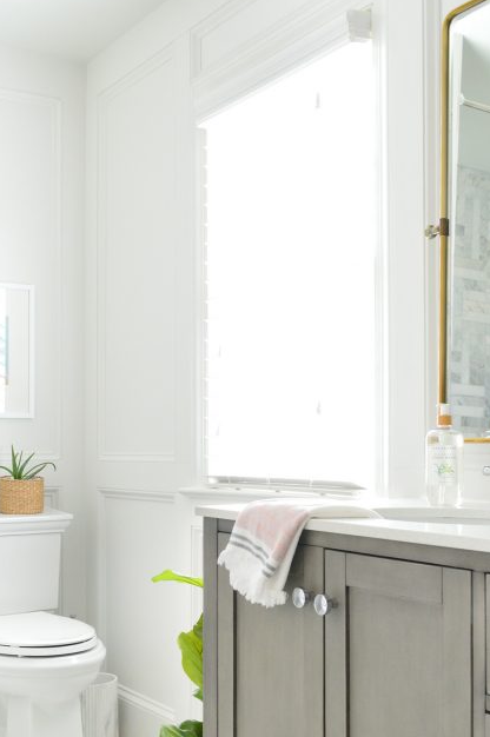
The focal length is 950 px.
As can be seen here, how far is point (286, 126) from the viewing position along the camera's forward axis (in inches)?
106

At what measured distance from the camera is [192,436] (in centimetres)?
299

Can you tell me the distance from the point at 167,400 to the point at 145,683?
0.98 metres

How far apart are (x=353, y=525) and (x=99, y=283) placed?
7.69ft

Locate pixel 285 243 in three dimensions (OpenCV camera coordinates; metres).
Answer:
(0.11, -0.34, 2.66)

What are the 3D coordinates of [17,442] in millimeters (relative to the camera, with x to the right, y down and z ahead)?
(-847, 273, 3485)

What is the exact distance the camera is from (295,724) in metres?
1.53

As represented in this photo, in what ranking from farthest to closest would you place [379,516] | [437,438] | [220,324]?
[220,324], [437,438], [379,516]

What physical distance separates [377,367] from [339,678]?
999 mm

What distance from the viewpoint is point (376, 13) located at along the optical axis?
237 cm

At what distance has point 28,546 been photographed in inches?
126

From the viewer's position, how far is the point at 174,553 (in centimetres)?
305

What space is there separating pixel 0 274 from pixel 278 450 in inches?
56.8

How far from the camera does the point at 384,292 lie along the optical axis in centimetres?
229

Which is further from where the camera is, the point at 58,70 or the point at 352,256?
the point at 58,70

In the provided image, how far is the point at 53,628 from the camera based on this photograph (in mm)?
2822

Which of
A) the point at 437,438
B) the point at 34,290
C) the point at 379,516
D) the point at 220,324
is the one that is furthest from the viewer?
the point at 34,290

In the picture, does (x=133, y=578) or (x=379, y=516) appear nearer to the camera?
(x=379, y=516)

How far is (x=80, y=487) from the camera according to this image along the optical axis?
3628 mm

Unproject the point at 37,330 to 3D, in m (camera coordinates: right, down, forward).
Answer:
(-0.79, -0.14, 3.58)

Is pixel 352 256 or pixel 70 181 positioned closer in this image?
pixel 352 256

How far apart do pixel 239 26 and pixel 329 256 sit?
2.72 feet

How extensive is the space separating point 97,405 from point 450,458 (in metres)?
1.93
